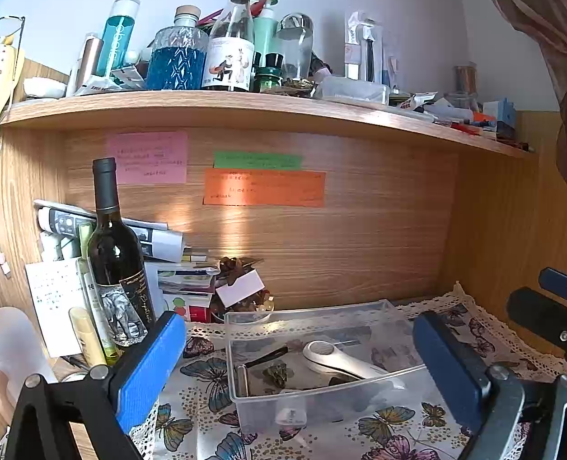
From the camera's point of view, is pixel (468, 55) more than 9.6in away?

yep

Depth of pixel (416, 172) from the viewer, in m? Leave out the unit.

0.508

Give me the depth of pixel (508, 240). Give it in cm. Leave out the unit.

38.3

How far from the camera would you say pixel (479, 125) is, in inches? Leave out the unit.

11.1

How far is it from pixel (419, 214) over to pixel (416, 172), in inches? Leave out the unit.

3.5

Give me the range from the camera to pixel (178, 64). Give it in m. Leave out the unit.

0.227

